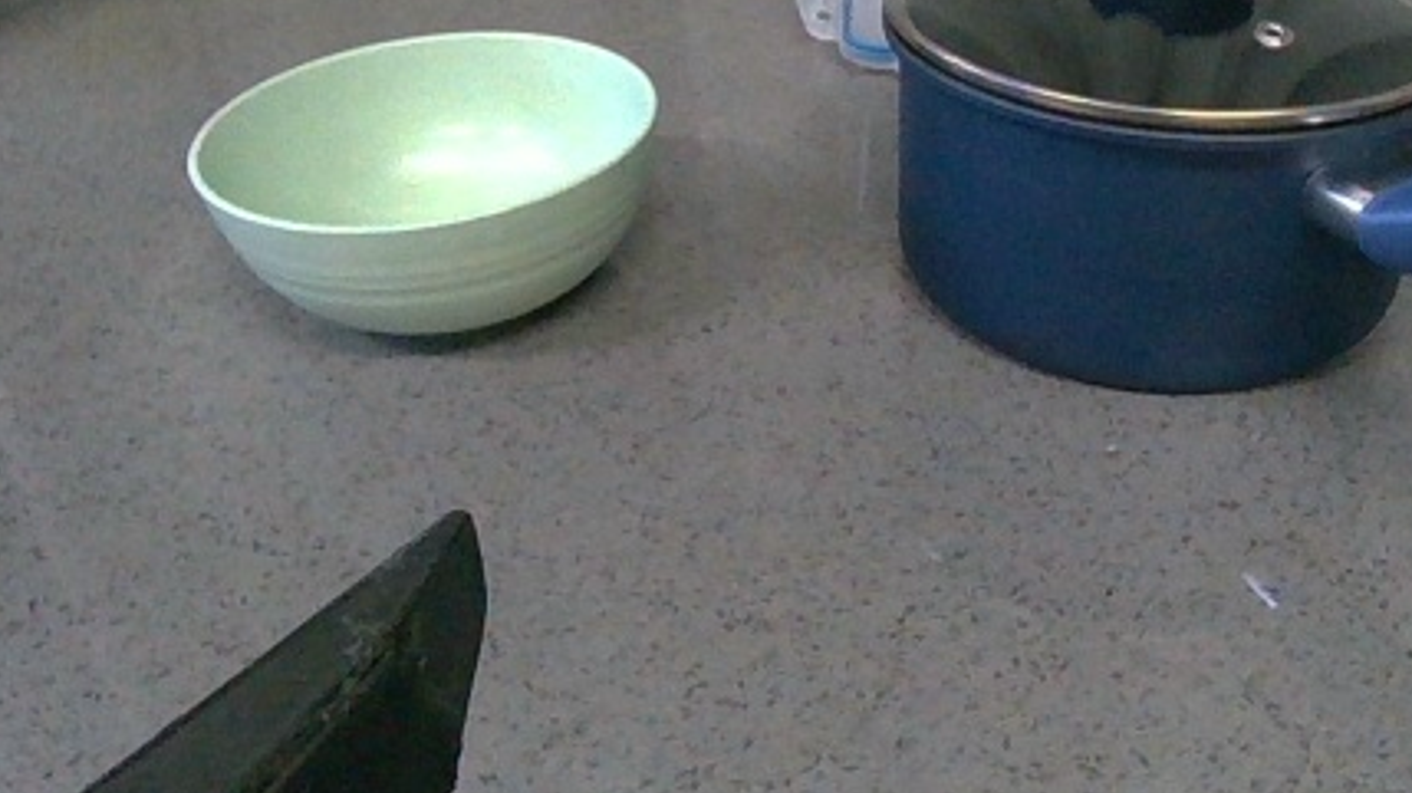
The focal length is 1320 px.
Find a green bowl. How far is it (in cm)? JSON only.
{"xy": [442, 182], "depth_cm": 44.1}
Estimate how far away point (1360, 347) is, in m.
0.386
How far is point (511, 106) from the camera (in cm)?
44.3
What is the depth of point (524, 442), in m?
0.349
